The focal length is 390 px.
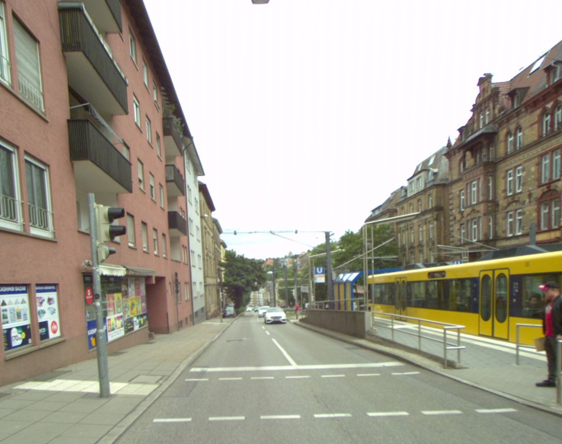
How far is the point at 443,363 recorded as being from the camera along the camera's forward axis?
922cm

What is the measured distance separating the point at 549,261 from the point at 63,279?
1201 cm

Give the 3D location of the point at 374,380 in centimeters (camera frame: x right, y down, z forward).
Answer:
(200, 338, 799)

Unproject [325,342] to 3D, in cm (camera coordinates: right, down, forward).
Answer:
(187, 513, 1613)

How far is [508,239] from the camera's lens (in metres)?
38.1

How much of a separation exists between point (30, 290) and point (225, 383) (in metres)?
4.49

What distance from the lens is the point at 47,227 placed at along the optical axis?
343 inches

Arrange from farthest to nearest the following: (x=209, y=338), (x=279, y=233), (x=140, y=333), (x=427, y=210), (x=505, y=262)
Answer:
(x=427, y=210), (x=279, y=233), (x=209, y=338), (x=140, y=333), (x=505, y=262)

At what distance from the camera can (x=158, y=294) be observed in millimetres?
20901

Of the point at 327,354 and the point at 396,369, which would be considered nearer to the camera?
the point at 396,369

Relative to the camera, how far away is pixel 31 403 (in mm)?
5532

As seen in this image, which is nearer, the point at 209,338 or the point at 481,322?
the point at 481,322

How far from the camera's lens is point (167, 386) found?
7.40 metres

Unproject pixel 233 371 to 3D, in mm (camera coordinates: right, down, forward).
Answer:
(-1230, 3823, 9407)

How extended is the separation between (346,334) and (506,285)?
7098mm

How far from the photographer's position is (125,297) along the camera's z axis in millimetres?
13555

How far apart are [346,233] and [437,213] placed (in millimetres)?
22708

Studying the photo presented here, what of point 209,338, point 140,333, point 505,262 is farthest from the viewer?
point 209,338

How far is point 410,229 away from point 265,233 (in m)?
42.1

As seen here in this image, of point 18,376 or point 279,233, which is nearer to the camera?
point 18,376

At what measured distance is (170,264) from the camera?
74.3 ft

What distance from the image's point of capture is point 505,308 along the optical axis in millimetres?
11620

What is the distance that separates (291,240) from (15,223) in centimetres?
1561
